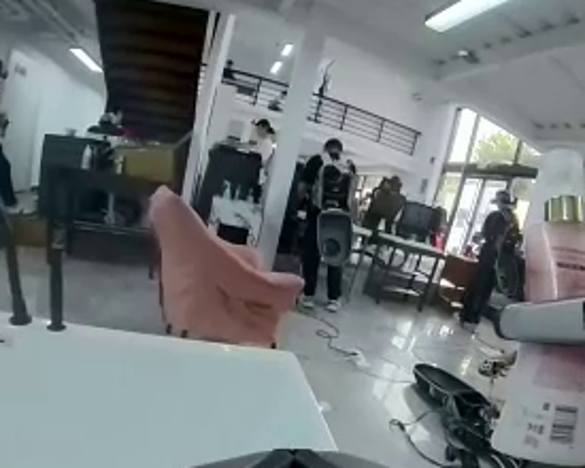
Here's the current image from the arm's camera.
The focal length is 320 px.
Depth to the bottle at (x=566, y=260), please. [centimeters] 20.7 centimeters
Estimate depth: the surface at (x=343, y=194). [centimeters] 259.4 centimeters
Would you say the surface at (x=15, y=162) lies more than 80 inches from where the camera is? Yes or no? yes
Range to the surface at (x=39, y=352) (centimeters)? 57.2 centimeters
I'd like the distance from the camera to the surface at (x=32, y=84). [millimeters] 3880 millimeters
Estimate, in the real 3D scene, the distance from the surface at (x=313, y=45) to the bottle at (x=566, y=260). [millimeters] 3586 millimeters
